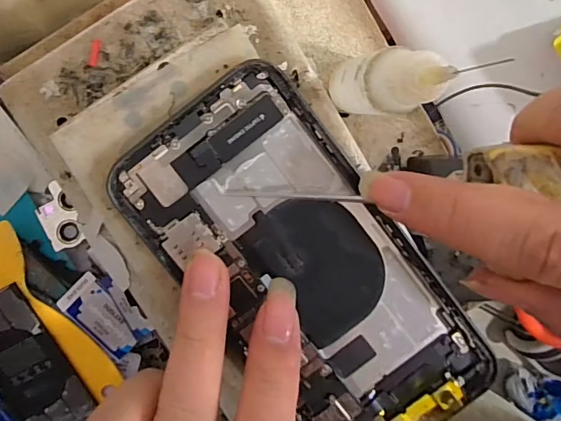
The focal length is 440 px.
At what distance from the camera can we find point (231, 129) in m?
0.15

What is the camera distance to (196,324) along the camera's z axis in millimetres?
150

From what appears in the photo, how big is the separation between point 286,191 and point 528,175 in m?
0.07

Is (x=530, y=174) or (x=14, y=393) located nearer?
(x=530, y=174)

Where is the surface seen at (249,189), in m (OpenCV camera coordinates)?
(-0.012, -0.008, 0.162)

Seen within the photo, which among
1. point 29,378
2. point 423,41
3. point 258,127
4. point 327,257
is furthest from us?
point 423,41

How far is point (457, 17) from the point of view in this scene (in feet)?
2.48

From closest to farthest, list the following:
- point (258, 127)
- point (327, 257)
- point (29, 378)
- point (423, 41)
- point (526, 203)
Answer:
1. point (526, 203)
2. point (258, 127)
3. point (327, 257)
4. point (29, 378)
5. point (423, 41)

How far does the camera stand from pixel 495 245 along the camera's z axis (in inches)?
5.26

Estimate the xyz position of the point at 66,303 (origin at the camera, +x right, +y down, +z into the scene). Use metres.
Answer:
(-0.130, 0.056, 0.260)

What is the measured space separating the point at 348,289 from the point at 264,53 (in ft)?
0.37

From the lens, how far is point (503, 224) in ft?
0.43

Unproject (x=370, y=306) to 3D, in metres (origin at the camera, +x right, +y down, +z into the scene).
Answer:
(0.032, 0.035, 0.181)

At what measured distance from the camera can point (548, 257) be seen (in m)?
0.13

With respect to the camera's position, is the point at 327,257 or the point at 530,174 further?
the point at 327,257

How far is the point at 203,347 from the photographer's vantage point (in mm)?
150

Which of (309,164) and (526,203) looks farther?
(309,164)

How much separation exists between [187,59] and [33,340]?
0.20 metres

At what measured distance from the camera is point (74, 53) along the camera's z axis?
189 mm

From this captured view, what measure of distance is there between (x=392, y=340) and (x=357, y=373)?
18 mm

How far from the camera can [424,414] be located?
189mm

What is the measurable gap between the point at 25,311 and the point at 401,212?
0.723ft
